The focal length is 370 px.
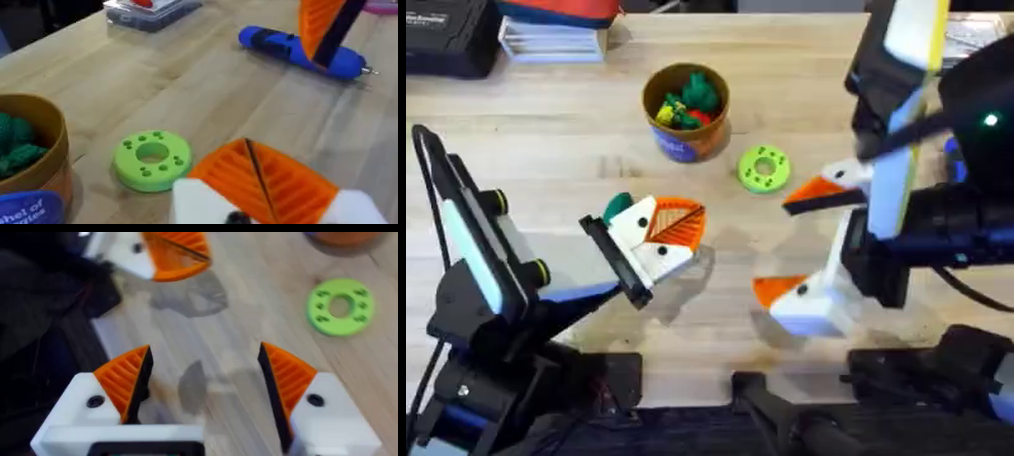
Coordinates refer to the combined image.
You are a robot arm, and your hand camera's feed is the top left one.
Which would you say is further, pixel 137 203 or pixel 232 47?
pixel 232 47

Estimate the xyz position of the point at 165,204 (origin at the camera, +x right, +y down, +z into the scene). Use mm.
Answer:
(-34, 95, 377)

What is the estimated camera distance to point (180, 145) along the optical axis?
0.428m

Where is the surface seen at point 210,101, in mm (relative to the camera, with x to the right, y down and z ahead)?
(15, -15, 542)

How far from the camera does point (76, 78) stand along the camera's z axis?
0.591 m

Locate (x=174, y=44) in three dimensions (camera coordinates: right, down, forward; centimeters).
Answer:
(-4.7, -12.4, 69.9)

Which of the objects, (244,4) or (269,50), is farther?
(244,4)

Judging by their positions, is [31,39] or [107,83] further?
[31,39]

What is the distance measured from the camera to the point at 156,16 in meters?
0.728

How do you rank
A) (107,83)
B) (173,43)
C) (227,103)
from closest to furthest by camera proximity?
(227,103)
(107,83)
(173,43)

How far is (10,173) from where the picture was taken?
0.289m

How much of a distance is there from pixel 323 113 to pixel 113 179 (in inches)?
11.52

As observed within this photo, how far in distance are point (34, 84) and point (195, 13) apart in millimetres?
392

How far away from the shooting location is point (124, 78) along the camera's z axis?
592 mm

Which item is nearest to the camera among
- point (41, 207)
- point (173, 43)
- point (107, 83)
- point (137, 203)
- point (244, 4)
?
point (41, 207)

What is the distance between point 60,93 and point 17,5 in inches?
127.17

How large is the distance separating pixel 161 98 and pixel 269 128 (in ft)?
0.523

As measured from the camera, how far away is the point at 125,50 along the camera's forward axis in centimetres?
67.8

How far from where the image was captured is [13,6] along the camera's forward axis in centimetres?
326.9

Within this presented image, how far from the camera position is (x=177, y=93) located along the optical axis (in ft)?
1.826

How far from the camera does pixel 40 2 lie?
2636 mm

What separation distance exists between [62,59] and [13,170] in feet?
1.292

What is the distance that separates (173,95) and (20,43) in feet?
8.070
